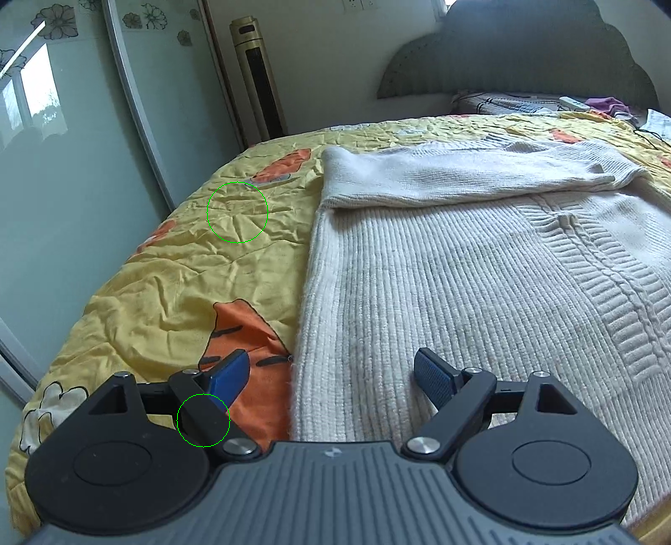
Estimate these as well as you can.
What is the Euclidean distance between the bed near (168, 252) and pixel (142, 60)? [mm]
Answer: Approximately 889 mm.
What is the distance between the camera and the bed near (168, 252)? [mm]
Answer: 342 mm from the camera.
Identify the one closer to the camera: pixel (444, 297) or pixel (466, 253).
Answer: Pretty sure it's pixel (444, 297).
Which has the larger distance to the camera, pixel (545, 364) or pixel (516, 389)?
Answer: Pixel (545, 364) is deeper.
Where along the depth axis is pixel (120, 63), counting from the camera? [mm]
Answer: Roughly 598 mm.
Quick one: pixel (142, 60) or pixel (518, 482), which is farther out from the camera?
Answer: Pixel (142, 60) is deeper.
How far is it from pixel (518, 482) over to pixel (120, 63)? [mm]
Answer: Just about 1092 mm.
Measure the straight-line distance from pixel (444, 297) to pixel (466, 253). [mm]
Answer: My estimate is 53 mm.
